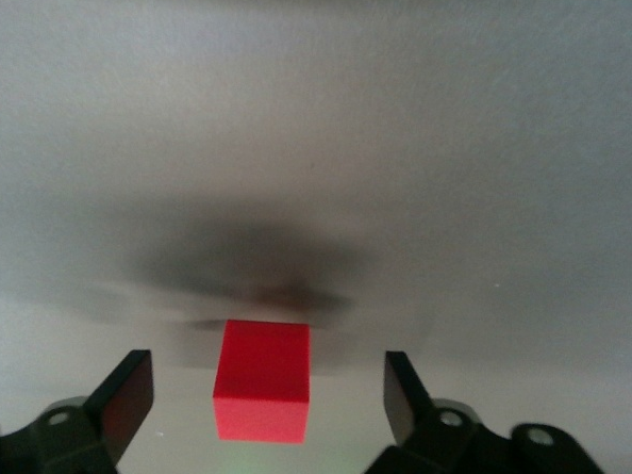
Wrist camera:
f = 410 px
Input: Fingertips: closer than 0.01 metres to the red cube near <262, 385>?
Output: No.
